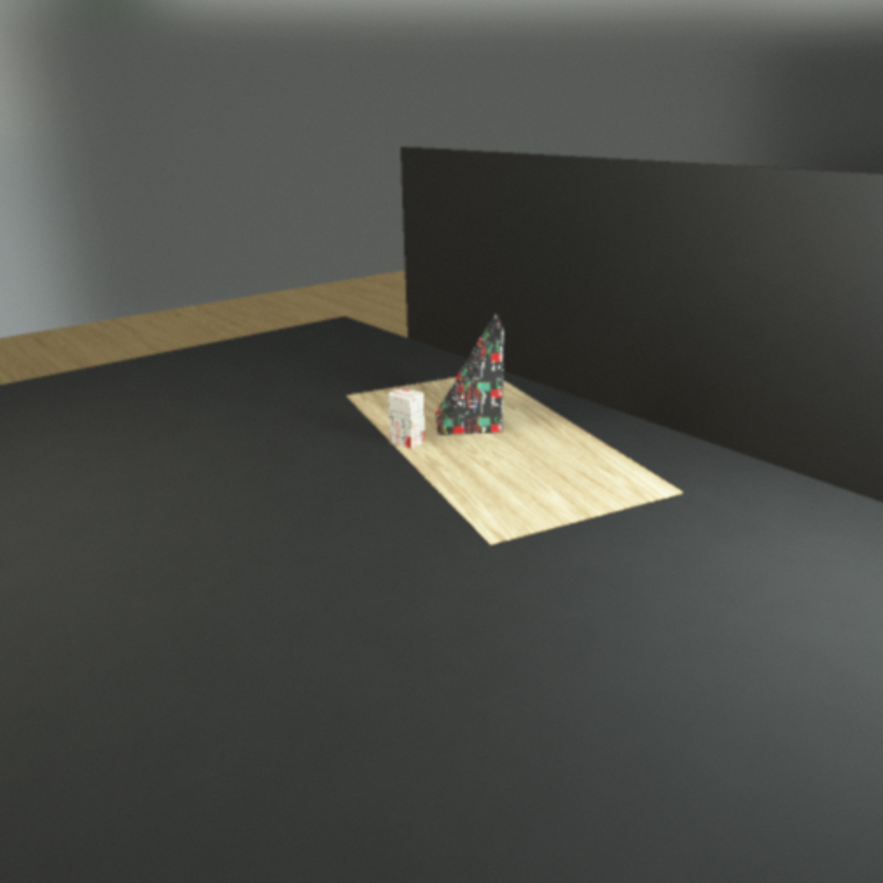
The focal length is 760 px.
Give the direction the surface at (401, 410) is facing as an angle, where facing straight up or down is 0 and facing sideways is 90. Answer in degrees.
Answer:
90 deg.
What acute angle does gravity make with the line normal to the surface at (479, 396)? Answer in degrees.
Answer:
90 deg.
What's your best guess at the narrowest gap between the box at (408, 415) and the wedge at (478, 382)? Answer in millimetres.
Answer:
31mm.
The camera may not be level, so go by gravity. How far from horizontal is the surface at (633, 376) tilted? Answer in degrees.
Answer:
90 deg.
